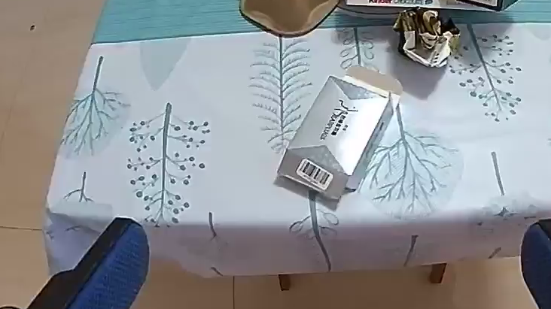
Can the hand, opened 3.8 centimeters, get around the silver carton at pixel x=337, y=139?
No.
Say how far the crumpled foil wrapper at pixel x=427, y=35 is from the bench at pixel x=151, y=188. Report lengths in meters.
0.302
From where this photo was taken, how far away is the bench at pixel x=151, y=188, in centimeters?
40.4
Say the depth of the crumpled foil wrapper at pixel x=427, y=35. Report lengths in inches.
17.5
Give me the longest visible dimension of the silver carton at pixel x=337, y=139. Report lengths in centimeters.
11.7
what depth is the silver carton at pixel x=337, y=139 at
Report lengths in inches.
16.7
